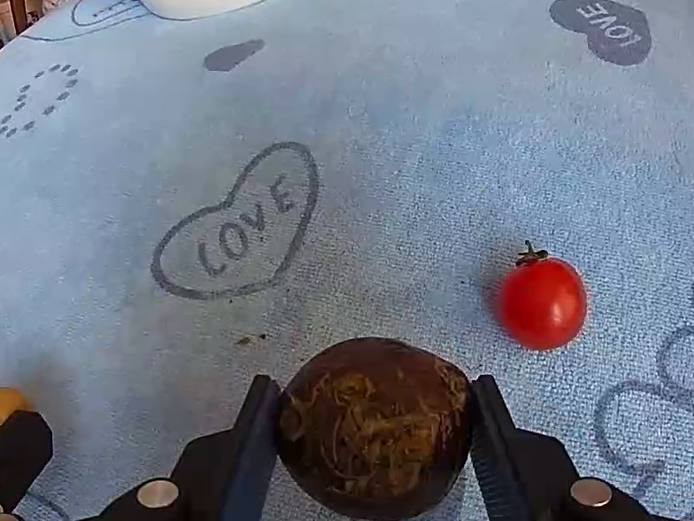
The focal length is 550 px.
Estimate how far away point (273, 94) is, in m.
0.258
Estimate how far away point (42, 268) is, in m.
0.209
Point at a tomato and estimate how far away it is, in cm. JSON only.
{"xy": [542, 301], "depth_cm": 15.9}
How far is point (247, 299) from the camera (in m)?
0.193
